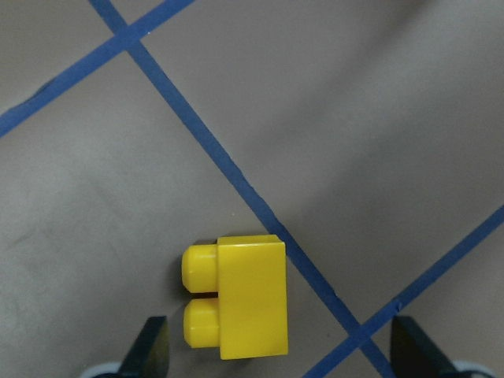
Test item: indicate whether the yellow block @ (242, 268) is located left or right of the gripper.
left
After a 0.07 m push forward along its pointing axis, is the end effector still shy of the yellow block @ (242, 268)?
no
